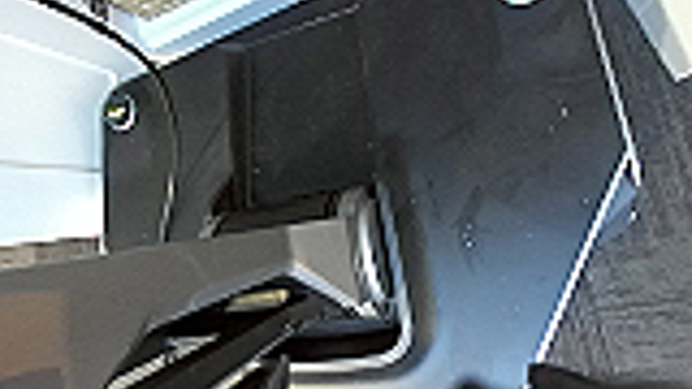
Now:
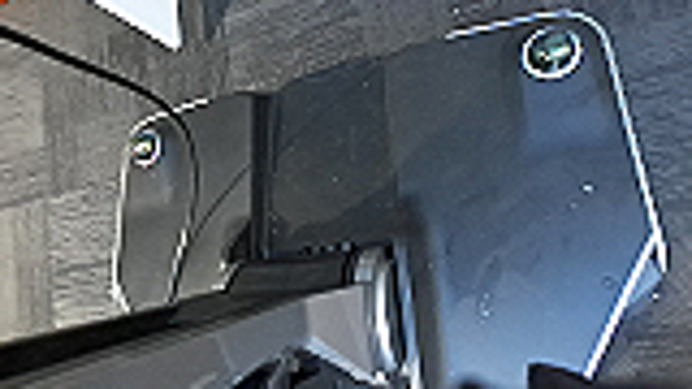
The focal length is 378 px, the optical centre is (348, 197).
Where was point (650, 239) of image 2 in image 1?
[624, 157]
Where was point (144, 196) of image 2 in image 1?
[124, 162]
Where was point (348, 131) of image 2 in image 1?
[324, 79]
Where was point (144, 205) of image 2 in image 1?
[125, 171]
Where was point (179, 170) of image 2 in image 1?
[156, 133]
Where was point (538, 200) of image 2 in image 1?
[515, 128]
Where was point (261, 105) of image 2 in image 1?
[235, 59]
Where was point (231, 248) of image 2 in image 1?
[214, 203]
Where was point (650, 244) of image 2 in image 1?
[624, 161]
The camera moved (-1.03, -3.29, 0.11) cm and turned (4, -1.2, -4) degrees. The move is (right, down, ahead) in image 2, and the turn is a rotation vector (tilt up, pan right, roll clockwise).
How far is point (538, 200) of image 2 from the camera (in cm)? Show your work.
In image 1: (515, 128)
Lens distortion: small
Without the rotation = (515, 128) rotated by (-4, 1.2, 4) degrees = (526, 166)
Disparity in y = 166 − 200 = -34 px
Pixels from centre = 166 − 197 = -31 px
Depth = (focal length × move down − pixels from centre × move ahead) / disparity = (378 × (-3.29) − (-31) × 0.11) / (-34) = (-1243.62 − (-3.41)) / (-34) = -1240.21 / (-34) = 36.5 cm
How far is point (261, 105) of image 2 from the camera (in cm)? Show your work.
In image 1: (235, 59)
Lens distortion: small
Without the rotation = (235, 59) rotated by (-4, 1.2, 4) degrees = (255, 82)
Disparity in y = 82 − 105 = -23 px
Pixels from centre = 82 − 197 = -115 px
Depth = (focal length × move down − pixels from centre × move ahead) / disparity = (378 × (-3.29) − (-115) × 0.11) / (-23) = (-1243.62 − (-12.65)) / (-23) = -1230.97 / (-23) = 53.5 cm
